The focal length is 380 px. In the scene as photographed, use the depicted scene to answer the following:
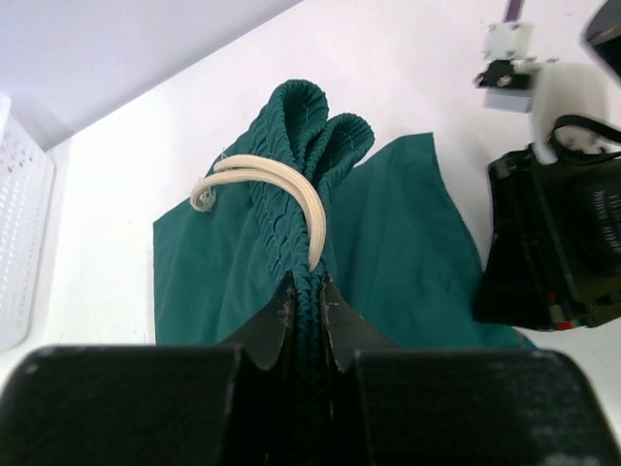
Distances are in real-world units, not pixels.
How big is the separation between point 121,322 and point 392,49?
0.433 meters

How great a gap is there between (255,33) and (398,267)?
42.0cm

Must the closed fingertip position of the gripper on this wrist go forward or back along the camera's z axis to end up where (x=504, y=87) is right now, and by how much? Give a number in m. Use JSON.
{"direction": "forward", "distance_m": 0.061}

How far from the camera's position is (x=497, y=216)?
227 millimetres

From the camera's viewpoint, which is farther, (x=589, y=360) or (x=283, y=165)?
(x=589, y=360)

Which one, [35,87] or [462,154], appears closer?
[462,154]

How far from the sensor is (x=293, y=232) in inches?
5.79

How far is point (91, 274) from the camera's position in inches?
17.40

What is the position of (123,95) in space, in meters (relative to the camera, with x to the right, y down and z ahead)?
(-0.283, -0.206, 0.560)

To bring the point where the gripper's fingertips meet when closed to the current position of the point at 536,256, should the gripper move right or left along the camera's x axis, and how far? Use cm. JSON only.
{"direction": "right", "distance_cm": 12.7}

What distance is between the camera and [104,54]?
50.9cm

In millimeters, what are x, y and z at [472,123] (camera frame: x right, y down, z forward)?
(155, -106, 361)

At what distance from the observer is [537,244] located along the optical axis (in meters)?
0.206

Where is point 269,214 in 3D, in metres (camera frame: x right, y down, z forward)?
(-0.019, -0.008, 0.163)

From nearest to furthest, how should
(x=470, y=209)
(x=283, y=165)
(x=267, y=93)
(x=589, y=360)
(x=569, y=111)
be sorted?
(x=283, y=165) → (x=569, y=111) → (x=589, y=360) → (x=470, y=209) → (x=267, y=93)

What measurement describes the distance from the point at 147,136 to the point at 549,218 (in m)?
0.496

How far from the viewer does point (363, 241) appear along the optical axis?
32.9 cm

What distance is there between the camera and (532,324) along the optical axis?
22.0 cm

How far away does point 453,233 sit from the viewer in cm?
31.3

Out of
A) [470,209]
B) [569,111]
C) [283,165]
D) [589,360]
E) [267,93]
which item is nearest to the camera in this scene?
[283,165]

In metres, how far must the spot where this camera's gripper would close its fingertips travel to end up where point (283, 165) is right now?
0.047

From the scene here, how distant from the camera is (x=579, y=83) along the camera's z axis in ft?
0.625

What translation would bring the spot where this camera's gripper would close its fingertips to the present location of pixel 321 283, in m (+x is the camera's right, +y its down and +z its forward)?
(0.005, 0.000, -0.020)

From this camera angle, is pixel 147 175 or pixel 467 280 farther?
pixel 147 175

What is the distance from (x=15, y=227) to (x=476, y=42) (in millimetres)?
577

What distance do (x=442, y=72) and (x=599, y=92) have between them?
0.234m

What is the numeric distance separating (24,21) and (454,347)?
59.3 cm
